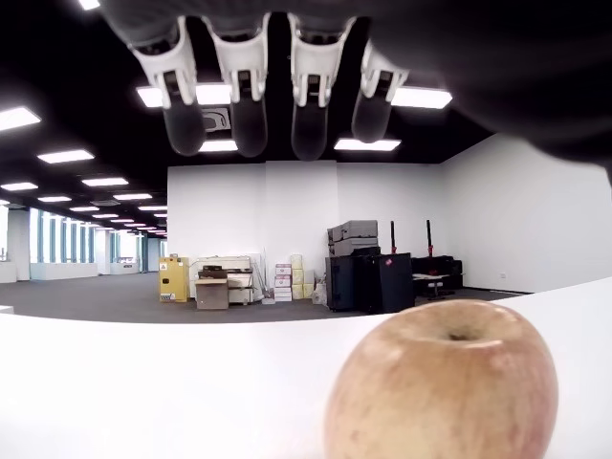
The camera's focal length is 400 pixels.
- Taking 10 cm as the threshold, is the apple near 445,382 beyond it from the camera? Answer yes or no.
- no
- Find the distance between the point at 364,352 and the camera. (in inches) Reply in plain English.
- Measured from the camera, the point at 364,352 is 4.1 in away.
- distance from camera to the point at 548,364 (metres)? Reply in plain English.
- Looking through the camera, the point at 548,364 is about 0.085 m away.
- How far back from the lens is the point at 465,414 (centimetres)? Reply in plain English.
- The point at 465,414 is at a depth of 7.4 cm.
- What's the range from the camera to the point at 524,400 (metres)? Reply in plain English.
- The point at 524,400 lies at roughly 0.074 m from the camera.
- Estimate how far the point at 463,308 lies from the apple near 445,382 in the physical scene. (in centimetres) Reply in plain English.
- As the crow flies, the apple near 445,382 to the point at 463,308 is 4.1 cm.
